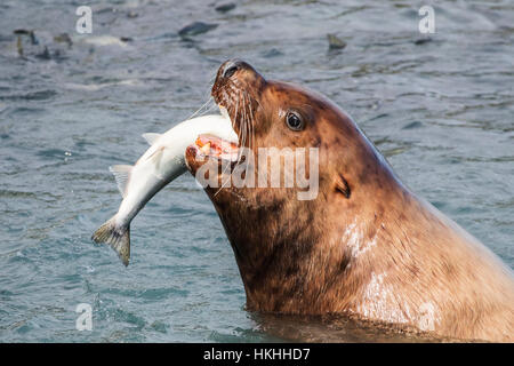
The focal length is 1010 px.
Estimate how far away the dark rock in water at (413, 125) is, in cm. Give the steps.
Endpoints: (402, 128), (422, 124)
True size ≈ 17.5 cm
Size in pixels = √((422 − 402)² + (128 − 124)²) = 20 px
Distance from the camera = focal length × true size ÷ size in pixels = 1010 × 17.5 ÷ 20 = 883.8 cm
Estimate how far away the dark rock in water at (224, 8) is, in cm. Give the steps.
Endpoints: (215, 10), (236, 4)
True size ≈ 28.1 cm
Size in pixels = √((236 − 215)² + (10 − 4)²) = 22 px
Distance from the camera = focal length × true size ÷ size in pixels = 1010 × 28.1 ÷ 22 = 1290.0 cm
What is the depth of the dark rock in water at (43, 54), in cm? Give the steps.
Endpoints: (36, 55), (50, 55)
True size ≈ 15.7 cm
Size in pixels = 50 − 36 = 14 px
Distance from the camera = focal length × true size ÷ size in pixels = 1010 × 15.7 ÷ 14 = 1132.6 cm
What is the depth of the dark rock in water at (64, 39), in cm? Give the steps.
Endpoints: (54, 36), (72, 44)
True size ≈ 23.2 cm
Size in pixels = √((72 − 54)² + (44 − 36)²) = 20 px
Distance from the camera = focal length × true size ÷ size in pixels = 1010 × 23.2 ÷ 20 = 1171.6 cm
